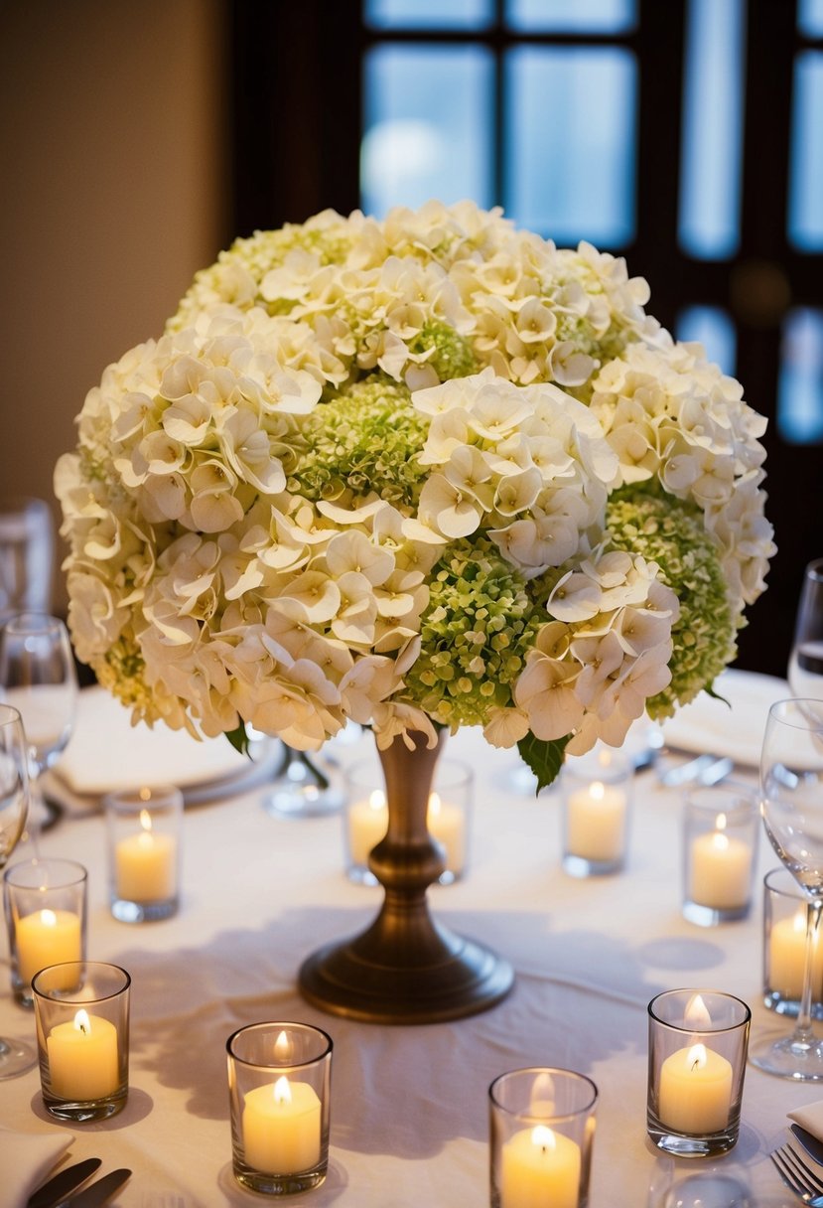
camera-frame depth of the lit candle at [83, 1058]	117 cm
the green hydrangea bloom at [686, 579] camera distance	121 cm
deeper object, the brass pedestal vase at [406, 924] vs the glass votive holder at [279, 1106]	the brass pedestal vase
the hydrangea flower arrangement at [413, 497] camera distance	119 cm
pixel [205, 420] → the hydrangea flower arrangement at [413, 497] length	12 cm
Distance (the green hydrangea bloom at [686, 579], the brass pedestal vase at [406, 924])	30 cm
